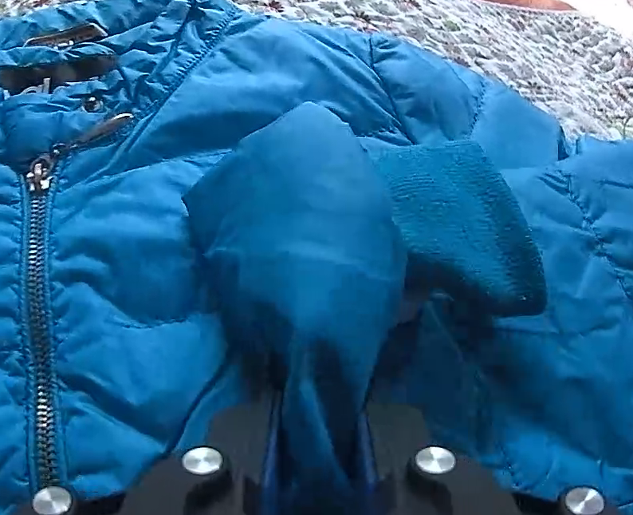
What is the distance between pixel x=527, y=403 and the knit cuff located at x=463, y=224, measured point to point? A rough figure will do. approximately 0.05 m
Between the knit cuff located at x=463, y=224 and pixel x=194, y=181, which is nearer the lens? the knit cuff located at x=463, y=224
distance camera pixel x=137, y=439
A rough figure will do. approximately 0.12 m
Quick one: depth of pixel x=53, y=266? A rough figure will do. approximately 0.14 m
